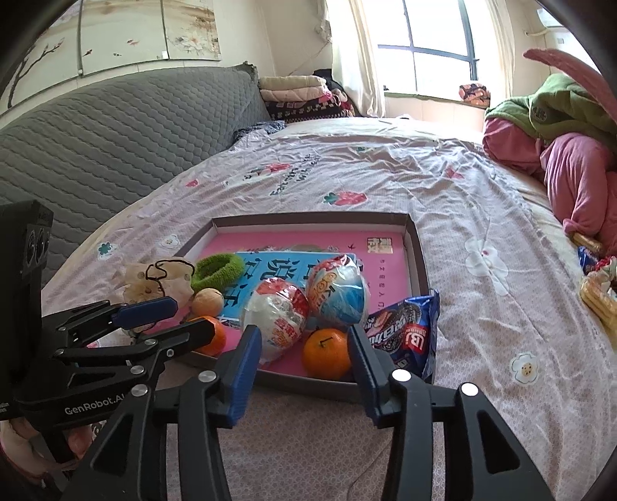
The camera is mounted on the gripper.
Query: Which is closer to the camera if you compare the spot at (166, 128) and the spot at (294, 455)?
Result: the spot at (294, 455)
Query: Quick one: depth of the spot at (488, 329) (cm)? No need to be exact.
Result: approx. 17 centimeters
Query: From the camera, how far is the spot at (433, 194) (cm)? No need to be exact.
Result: approx. 38 centimeters
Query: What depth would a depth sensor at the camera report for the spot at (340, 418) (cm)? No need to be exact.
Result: approx. 14 centimeters
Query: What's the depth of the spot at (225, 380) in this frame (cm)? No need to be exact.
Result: approx. 7 centimeters
